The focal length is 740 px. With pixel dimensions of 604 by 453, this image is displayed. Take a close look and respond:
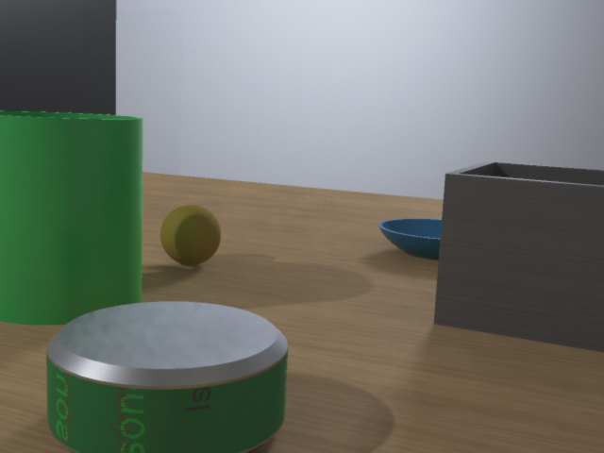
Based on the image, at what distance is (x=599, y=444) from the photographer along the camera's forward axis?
0.270m

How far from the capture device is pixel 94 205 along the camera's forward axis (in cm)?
37.6

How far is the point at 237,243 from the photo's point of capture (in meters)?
0.607

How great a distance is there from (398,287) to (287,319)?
110 mm

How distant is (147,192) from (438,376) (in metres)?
0.631

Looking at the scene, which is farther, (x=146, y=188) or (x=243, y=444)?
(x=146, y=188)

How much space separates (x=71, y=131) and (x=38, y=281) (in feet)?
0.255

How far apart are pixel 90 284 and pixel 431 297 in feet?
0.687

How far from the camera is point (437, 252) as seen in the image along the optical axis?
0.563m

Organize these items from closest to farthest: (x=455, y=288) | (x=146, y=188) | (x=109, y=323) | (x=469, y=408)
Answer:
(x=109, y=323), (x=469, y=408), (x=455, y=288), (x=146, y=188)

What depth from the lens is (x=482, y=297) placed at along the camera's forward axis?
0.396 meters

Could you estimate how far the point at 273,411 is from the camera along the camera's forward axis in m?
0.253

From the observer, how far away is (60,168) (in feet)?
1.197

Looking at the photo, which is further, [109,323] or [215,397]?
[109,323]

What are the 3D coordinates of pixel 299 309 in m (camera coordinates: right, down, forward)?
(-0.001, 0.048, 0.427)

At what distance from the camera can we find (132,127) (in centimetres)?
39.1

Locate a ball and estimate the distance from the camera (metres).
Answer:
(191, 234), 0.502 metres

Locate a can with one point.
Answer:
(166,379)

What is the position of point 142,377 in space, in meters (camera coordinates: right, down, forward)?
(-0.049, 0.047, 0.227)
